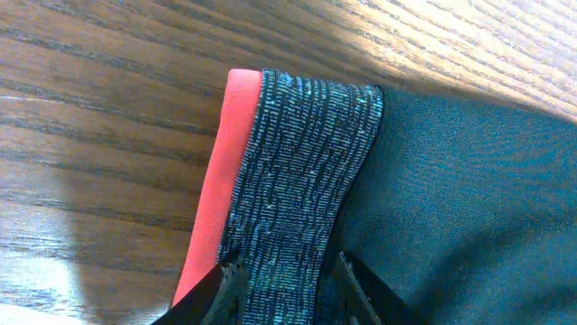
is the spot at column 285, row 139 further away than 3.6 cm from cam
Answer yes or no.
Yes
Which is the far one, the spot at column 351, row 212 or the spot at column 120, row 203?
spot at column 351, row 212
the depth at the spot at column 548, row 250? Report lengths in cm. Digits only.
14.7
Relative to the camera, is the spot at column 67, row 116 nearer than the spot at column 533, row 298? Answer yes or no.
Yes
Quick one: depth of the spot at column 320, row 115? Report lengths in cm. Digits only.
9.1
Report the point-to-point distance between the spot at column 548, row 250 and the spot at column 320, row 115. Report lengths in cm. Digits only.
14.6
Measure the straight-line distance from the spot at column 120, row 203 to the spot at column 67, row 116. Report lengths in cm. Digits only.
2.7
